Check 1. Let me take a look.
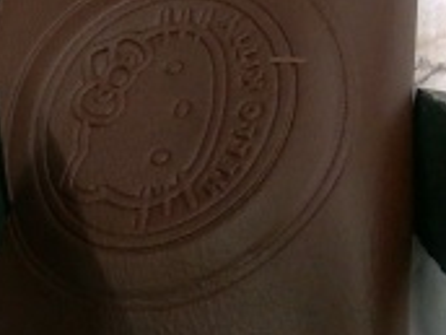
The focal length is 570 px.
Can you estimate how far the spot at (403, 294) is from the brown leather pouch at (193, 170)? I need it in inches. approx. 1.3 inches
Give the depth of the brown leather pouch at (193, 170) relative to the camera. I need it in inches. approx. 3.4 inches
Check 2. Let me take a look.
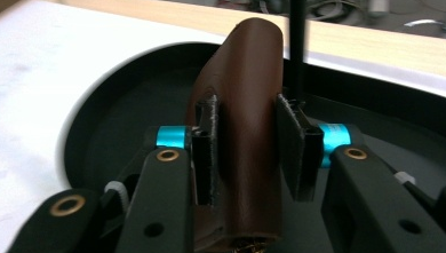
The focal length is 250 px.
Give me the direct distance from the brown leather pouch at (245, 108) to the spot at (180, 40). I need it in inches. approx. 7.8 inches
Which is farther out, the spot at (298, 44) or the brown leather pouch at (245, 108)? the spot at (298, 44)
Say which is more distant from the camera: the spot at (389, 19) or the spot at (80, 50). the spot at (389, 19)
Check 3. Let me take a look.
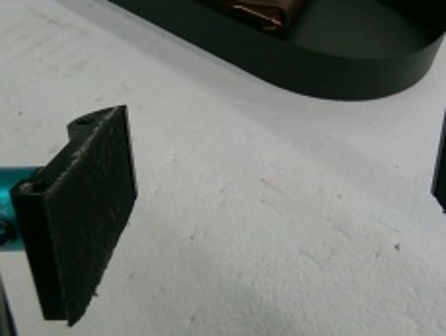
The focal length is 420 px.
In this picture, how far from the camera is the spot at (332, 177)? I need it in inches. approx. 7.8 inches
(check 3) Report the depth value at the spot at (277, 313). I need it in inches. approx. 6.2 inches
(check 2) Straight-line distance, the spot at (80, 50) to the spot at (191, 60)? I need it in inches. approx. 6.7 inches
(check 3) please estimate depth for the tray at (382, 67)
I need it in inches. approx. 8.5 inches
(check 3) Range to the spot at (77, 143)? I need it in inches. approx. 3.5 inches
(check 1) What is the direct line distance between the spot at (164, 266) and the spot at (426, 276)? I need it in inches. approx. 1.5 inches
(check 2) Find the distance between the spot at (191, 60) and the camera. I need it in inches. approx. 8.9 inches
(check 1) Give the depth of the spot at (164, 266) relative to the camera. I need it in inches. approx. 3.2 inches
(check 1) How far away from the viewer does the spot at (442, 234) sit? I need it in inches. approx. 3.3 inches
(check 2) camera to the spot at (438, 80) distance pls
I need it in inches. approx. 7.4 inches
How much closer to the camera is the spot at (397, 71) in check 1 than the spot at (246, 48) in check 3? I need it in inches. 5.7 inches
